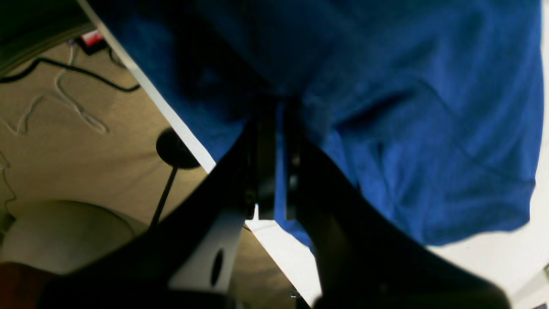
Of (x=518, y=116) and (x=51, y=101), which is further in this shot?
(x=51, y=101)

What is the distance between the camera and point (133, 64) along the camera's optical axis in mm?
109

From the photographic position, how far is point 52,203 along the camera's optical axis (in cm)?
114.2

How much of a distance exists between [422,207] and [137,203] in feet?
4.361

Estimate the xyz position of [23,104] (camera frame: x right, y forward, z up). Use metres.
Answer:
(-0.911, 0.834, 0.183)

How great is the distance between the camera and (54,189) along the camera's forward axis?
108.9 cm

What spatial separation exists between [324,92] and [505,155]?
12.4 centimetres

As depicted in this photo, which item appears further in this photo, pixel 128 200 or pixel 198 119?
pixel 128 200

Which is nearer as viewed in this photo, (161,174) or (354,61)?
(354,61)

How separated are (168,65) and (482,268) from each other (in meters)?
0.427

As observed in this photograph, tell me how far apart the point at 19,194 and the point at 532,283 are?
69.74 inches

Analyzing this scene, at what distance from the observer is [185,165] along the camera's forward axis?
1.046 metres

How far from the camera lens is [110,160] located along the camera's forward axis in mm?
1016

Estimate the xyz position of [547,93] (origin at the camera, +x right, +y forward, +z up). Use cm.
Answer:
(16.4, 13.8, 3.7)

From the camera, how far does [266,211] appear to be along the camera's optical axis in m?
0.097

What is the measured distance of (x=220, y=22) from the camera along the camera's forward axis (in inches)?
3.82

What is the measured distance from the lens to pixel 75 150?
0.974 metres
